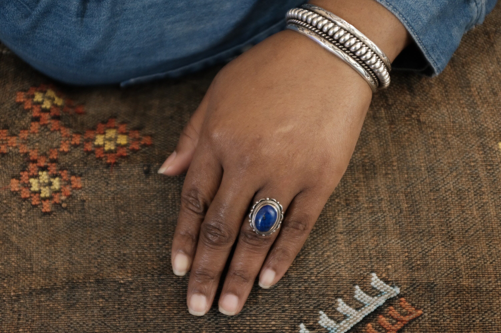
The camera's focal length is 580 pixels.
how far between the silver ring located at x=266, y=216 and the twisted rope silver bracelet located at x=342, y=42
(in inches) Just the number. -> 4.2
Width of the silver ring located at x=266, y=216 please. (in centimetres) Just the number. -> 2.1
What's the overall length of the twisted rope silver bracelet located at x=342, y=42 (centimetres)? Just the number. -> 6.7
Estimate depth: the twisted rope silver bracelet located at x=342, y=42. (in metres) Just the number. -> 0.328
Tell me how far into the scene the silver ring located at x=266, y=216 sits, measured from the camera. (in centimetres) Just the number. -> 31.9
